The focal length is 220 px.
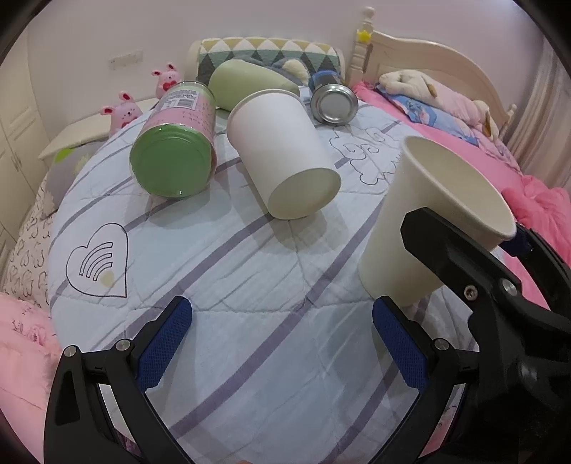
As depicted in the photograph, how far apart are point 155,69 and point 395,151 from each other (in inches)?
50.68

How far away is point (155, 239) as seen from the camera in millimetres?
134

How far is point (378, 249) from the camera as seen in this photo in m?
0.11

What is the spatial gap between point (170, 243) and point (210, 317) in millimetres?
58

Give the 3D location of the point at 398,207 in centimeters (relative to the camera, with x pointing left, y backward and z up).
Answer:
(-5.1, -8.5, 1.2)

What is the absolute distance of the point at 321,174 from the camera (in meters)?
0.13

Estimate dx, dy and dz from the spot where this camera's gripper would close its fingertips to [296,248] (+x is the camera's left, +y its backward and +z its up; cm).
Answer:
(-1.0, -1.2, 2.6)

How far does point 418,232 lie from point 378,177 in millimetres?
153

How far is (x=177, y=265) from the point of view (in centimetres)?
12.5

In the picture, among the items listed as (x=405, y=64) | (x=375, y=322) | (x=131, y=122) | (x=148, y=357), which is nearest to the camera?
(x=148, y=357)

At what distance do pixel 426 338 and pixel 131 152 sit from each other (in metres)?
0.19

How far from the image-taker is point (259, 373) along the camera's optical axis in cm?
9.4

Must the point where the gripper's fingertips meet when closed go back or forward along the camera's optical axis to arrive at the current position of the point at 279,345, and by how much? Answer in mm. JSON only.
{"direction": "back", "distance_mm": 27}

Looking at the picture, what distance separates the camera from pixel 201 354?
96mm

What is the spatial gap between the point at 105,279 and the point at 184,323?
0.07m

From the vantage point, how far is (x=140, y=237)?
133mm

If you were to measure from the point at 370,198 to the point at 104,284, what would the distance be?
0.22 m

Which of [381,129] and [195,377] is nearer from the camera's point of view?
[195,377]

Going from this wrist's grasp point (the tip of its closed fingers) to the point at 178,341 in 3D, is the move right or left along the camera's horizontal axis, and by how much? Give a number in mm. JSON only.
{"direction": "left", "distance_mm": 48}

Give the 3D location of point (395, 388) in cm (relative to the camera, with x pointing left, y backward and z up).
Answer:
(-6.5, -9.0, -8.7)

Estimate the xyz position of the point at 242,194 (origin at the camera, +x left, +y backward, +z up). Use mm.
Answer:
(29, -166, 31)

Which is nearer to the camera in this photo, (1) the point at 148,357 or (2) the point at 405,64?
(1) the point at 148,357

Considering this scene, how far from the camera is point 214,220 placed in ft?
0.49

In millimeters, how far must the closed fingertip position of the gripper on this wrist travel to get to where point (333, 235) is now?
56

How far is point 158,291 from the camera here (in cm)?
11.3

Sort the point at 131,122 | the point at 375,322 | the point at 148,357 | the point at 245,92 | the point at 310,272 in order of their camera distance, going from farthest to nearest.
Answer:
the point at 131,122 > the point at 245,92 > the point at 310,272 > the point at 375,322 > the point at 148,357

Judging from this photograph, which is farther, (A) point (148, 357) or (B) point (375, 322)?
(B) point (375, 322)
